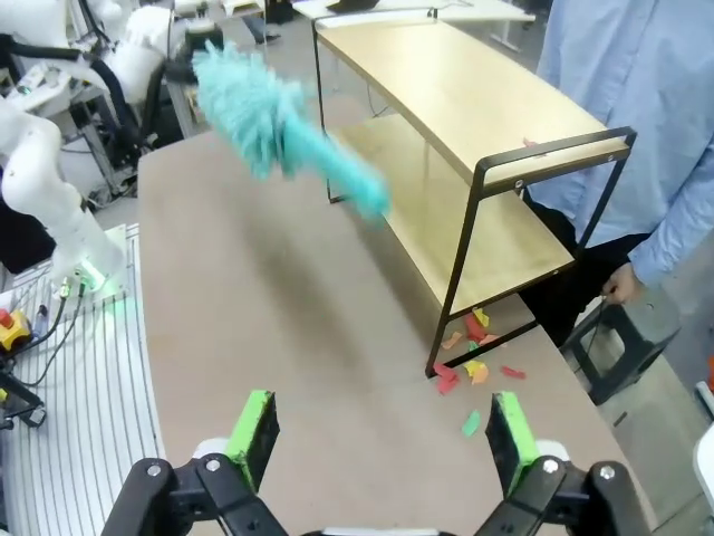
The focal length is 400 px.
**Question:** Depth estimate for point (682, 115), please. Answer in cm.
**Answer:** 42.8

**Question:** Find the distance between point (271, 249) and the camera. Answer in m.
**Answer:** 0.712

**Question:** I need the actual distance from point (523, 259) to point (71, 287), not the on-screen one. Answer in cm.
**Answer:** 93.9

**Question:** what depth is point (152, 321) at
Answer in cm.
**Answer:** 62.6

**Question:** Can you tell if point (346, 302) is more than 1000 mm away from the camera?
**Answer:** no

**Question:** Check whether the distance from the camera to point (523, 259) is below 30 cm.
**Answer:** no

